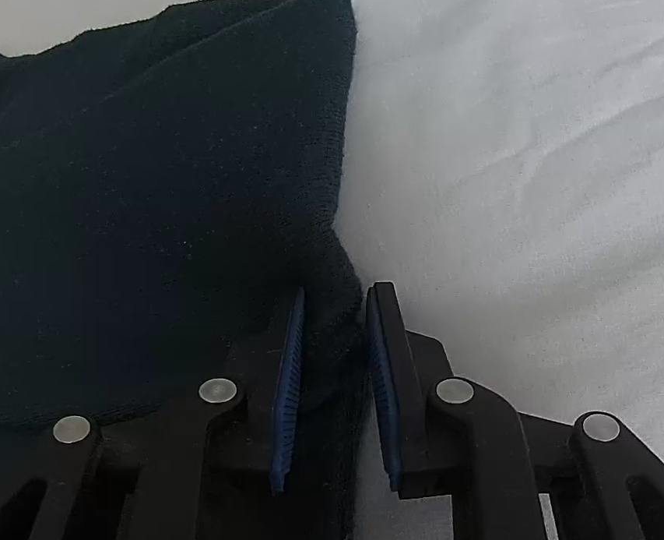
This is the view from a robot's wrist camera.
(1) How far is the spot at (44, 159) to the spot at (152, 255)?
[A] 0.073 meters
[B] 0.142 meters
[C] 0.279 meters
[D] 0.546 meters
Solution: A
(2) Tell me the distance from the viewpoint to the spot at (172, 79).
[A] 0.153 meters
[B] 0.218 meters
Solution: A
(3) Say which is more distant from the camera: the spot at (44, 159) or the spot at (446, 473).
[A] the spot at (44, 159)
[B] the spot at (446, 473)
Solution: A
